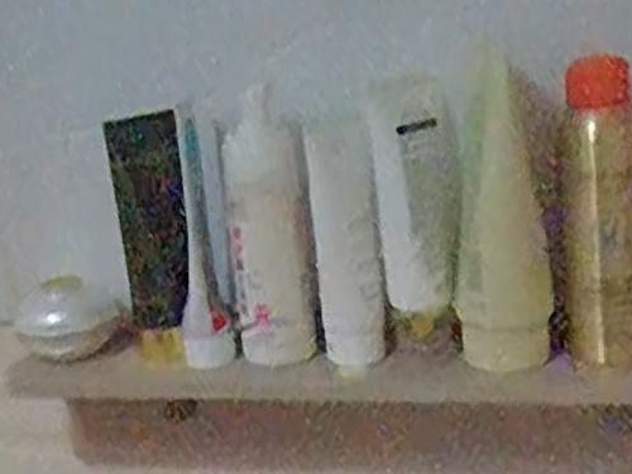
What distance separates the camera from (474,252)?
591 millimetres

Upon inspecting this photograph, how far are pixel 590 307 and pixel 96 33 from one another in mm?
325

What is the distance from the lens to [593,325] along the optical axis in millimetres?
598

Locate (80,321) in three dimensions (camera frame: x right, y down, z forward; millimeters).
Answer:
(-157, 57, 666)

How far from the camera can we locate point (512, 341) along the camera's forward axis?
60.5 cm

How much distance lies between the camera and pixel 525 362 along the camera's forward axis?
60.9 centimetres

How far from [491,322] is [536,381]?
51 millimetres

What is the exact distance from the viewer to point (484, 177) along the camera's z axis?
1.912ft

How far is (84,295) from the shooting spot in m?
0.658

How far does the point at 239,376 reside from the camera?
0.650 metres

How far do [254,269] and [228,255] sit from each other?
1.9 centimetres

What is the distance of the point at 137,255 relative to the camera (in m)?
0.657

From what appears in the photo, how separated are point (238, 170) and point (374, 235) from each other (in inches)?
3.62

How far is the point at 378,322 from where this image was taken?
2.065ft

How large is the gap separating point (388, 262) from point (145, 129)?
0.562ft

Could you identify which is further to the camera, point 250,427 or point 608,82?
point 250,427

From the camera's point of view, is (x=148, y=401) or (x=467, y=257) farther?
(x=148, y=401)

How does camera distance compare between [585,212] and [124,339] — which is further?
[124,339]

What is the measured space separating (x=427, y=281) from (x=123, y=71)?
0.223 meters

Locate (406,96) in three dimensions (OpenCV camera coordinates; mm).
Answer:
(52, -80, 578)

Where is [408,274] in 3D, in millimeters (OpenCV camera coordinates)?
(56, 23, 616)
